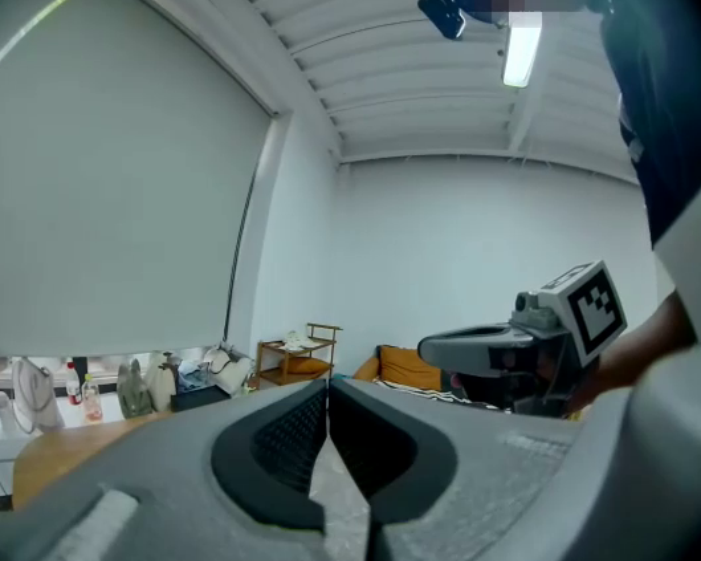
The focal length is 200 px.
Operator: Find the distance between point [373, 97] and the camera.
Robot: Approximately 5.0 ft
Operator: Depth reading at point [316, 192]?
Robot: Approximately 6.3 ft
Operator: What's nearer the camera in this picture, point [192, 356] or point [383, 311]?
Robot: Point [192, 356]
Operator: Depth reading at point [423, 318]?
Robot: Approximately 6.3 ft
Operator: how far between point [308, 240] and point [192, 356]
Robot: Approximately 4.4 ft
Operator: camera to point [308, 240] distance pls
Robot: Approximately 6.0 ft
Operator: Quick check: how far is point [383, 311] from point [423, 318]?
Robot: Approximately 1.3 ft
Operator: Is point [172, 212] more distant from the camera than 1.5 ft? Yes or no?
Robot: Yes
